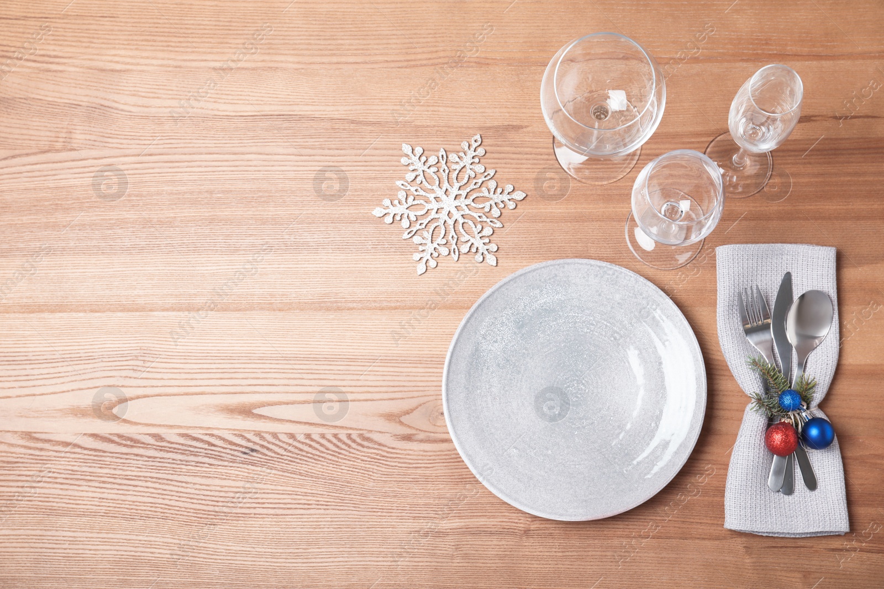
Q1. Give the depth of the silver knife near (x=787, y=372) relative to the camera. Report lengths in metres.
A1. 0.649 m

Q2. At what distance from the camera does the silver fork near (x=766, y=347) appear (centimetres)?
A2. 65.1 cm

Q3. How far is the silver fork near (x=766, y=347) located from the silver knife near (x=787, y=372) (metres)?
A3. 0.033 m

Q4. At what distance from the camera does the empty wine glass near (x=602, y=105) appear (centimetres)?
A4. 65.2 cm

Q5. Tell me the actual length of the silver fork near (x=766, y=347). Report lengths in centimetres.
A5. 21.2 cm

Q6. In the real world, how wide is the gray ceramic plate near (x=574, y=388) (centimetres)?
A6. 26.4 cm

